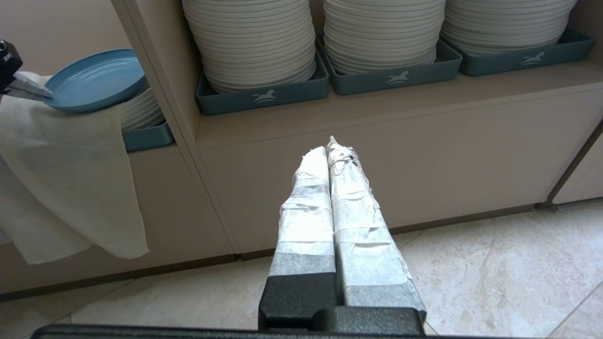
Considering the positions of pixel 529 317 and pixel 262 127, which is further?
pixel 529 317

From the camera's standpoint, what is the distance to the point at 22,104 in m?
0.530

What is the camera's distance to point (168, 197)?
616 mm

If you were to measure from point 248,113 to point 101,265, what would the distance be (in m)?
0.560

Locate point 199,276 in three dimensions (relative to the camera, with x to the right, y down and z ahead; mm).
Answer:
(-273, 276, 800)

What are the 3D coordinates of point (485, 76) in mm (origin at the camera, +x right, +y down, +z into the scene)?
(365, -191, 598)

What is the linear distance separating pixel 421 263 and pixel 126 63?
81.5cm

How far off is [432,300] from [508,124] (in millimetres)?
420

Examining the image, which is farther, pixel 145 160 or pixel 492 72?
pixel 492 72

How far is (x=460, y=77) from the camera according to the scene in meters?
0.601

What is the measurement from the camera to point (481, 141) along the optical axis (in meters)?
0.617

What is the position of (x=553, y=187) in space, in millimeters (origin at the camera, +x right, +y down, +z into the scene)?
(641, 40, 765)

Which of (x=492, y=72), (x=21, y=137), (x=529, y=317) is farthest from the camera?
(x=529, y=317)

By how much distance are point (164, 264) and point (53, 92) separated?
46.1 cm

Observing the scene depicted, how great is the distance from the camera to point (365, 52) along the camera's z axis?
0.573 metres

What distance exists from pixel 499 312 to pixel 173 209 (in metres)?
0.750

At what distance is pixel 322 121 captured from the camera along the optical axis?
552 millimetres

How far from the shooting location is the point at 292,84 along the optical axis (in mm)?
577

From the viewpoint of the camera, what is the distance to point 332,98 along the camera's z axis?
0.599m

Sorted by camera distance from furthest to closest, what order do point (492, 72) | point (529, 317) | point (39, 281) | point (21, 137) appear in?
point (39, 281) → point (529, 317) → point (492, 72) → point (21, 137)

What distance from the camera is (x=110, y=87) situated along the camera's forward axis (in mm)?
560

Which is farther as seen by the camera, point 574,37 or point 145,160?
point 574,37

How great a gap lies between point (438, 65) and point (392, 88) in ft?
0.311
